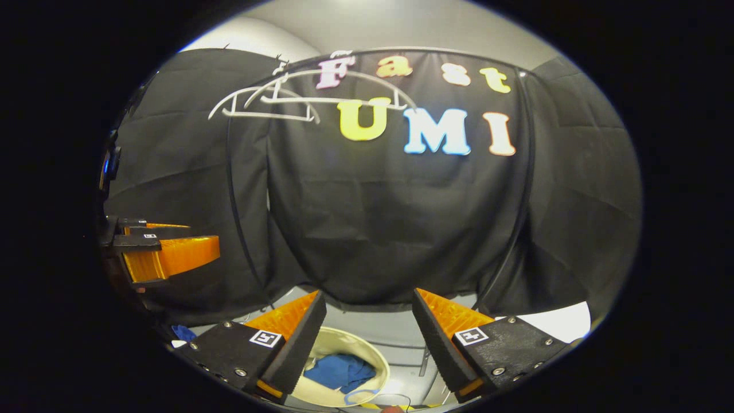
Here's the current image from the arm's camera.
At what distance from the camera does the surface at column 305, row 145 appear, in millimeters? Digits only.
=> 987
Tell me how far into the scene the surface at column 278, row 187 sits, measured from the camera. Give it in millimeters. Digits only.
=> 1062
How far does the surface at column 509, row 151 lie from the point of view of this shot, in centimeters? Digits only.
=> 74.8
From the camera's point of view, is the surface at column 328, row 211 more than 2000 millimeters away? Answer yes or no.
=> no
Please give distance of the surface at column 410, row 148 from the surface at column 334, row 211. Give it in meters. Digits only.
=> 0.587
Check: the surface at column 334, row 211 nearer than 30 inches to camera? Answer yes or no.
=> no
